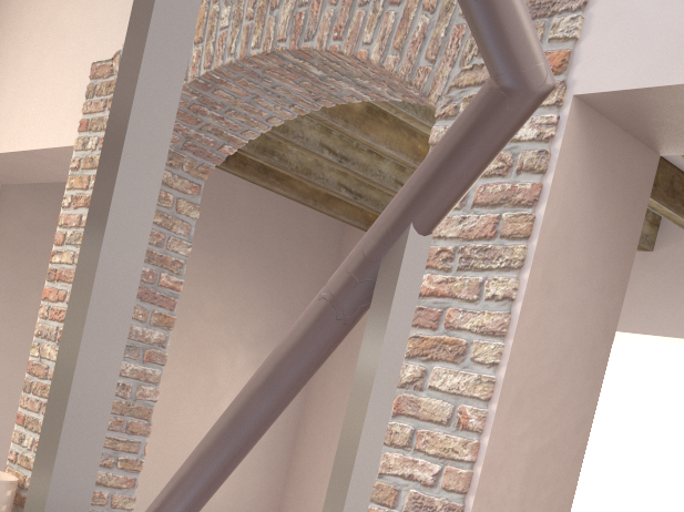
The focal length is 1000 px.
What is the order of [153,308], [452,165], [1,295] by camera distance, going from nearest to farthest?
[452,165], [153,308], [1,295]

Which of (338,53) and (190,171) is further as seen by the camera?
(190,171)

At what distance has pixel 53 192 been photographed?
6.48 m

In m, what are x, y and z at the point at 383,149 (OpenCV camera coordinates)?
(0.21, -0.50, 5.15)

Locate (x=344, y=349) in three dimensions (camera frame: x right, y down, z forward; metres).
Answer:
(0.01, 0.68, 7.48)

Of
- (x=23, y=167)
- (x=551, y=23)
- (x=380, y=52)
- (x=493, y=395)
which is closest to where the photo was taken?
(x=493, y=395)

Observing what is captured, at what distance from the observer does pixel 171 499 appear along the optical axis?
3.71 ft

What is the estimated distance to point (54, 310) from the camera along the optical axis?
430 centimetres

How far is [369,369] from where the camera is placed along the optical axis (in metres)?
0.95

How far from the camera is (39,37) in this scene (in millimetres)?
5150

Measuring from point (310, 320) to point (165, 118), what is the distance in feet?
1.21

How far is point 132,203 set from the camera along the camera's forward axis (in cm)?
68

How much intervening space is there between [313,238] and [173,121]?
700cm

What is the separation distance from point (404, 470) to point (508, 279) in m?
0.54

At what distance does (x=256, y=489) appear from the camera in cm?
740

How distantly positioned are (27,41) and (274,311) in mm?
2793

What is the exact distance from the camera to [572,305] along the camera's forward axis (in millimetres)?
2515

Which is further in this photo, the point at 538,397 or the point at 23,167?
the point at 23,167

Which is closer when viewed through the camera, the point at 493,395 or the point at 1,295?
the point at 493,395

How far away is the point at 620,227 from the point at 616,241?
1.4 inches

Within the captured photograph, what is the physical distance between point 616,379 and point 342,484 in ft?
28.1

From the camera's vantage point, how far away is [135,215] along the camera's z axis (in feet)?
2.23

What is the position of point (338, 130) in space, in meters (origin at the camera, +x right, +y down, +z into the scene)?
(-0.01, -0.57, 5.04)
